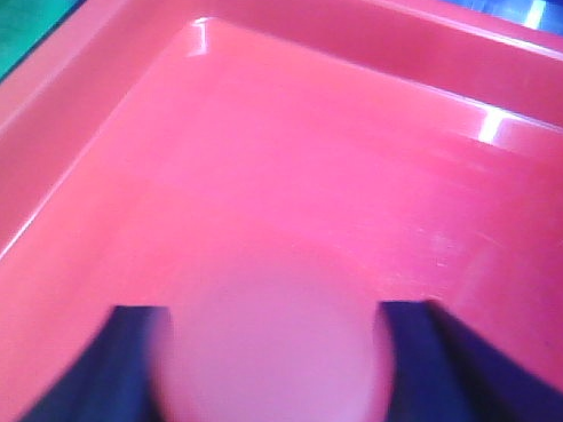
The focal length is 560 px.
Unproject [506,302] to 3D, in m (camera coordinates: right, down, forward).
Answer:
(0.080, 0.033, 0.204)

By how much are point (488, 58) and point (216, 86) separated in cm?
11.8

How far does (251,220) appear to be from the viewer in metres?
0.213

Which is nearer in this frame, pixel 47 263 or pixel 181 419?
pixel 181 419

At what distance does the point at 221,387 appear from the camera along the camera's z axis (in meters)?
0.086

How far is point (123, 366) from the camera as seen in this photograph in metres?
0.090

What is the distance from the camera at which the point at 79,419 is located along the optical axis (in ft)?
0.264

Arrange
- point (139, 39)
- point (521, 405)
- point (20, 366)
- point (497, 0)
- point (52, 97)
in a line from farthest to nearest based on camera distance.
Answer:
point (497, 0) > point (139, 39) > point (52, 97) > point (20, 366) > point (521, 405)

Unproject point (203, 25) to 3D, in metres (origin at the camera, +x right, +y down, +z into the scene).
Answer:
(-0.037, -0.088, 0.264)

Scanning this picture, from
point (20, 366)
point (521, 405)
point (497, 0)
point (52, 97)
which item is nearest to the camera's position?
point (521, 405)

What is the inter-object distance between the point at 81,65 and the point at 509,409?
19.0cm

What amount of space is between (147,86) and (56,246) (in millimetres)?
83

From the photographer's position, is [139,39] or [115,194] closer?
[115,194]

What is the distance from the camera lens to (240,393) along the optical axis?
85 millimetres

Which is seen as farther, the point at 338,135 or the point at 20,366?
the point at 338,135

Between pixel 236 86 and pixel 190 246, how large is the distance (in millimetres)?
85

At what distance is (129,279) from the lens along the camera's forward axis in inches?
7.66

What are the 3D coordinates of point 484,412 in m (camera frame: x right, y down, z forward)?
(0.029, 0.028, 0.081)

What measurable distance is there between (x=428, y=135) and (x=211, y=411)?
0.187 meters

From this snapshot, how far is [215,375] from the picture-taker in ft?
0.285

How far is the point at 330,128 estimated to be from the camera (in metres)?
0.243

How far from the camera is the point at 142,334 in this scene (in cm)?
9.6
